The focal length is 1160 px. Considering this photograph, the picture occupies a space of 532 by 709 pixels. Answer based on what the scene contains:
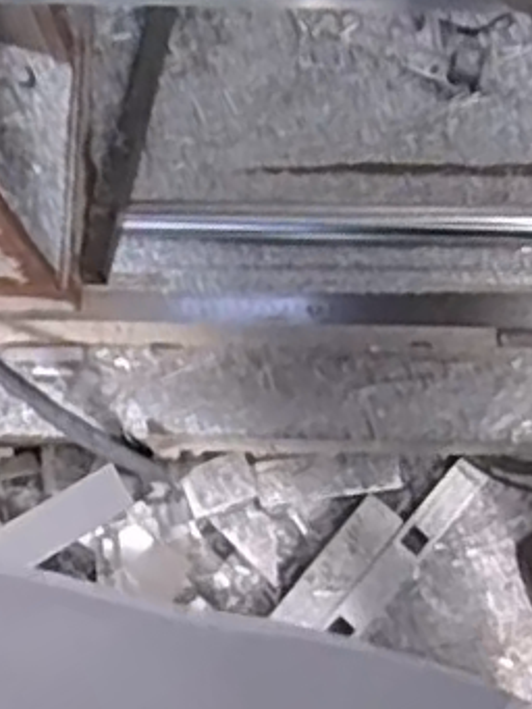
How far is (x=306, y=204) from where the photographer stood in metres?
0.937

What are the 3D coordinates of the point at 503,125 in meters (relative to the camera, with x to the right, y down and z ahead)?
(0.212, -0.204, 1.024)

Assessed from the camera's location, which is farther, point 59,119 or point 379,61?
point 379,61

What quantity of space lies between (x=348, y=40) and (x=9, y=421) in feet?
1.766

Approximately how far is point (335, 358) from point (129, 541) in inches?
12.66

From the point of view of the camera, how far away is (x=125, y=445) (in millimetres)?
1225

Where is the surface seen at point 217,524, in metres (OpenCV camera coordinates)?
(-0.056, 0.194, 1.347)

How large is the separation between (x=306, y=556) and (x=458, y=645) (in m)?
0.204

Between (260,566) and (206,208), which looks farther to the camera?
(260,566)

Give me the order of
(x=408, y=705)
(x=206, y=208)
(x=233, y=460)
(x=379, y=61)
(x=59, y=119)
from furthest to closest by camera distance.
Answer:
1. (x=233, y=460)
2. (x=379, y=61)
3. (x=206, y=208)
4. (x=59, y=119)
5. (x=408, y=705)

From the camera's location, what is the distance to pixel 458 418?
122.1 centimetres

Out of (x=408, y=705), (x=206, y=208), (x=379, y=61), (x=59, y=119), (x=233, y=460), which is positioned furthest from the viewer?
(x=233, y=460)

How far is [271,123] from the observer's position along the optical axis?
3.334 ft

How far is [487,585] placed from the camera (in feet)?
4.553

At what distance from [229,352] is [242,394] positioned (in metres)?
0.046

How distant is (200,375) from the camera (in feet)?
4.035

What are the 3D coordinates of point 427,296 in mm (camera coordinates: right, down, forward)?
(135, -49, 971)

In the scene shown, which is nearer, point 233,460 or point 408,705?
point 408,705

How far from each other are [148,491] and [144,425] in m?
0.086

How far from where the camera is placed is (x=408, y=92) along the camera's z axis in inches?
40.83

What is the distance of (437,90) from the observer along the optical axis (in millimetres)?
1038

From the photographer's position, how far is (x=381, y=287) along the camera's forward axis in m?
0.967

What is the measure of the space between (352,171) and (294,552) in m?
0.544
